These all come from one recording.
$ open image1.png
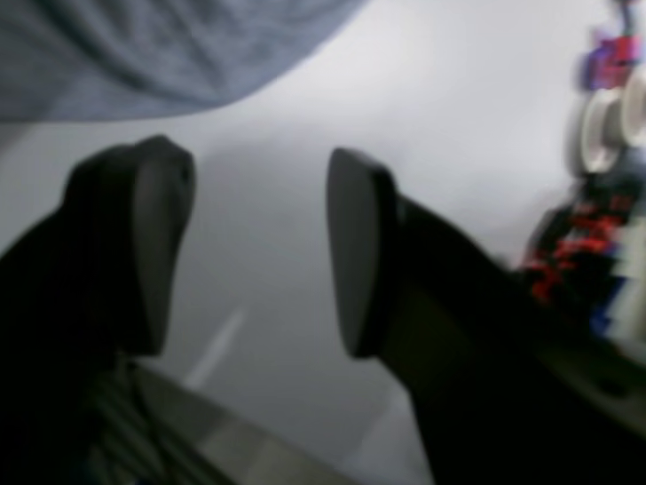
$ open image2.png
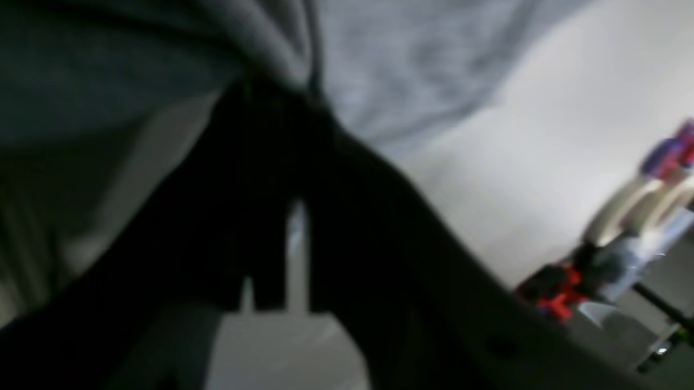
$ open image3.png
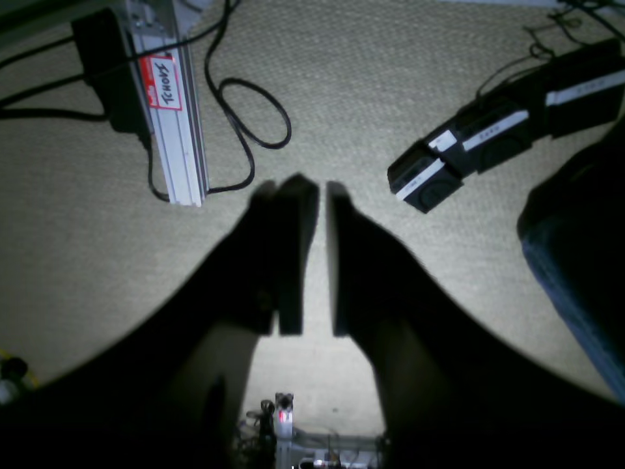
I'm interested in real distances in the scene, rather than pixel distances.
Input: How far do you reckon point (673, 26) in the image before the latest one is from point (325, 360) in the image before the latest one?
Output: 37.9 centimeters
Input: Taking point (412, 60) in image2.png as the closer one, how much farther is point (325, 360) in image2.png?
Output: 19.9 centimeters
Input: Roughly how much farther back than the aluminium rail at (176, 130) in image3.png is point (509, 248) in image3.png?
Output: 21.7 centimeters
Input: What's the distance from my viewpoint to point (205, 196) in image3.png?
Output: 67.5 centimeters
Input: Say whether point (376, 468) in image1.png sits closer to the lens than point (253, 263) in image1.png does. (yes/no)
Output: no
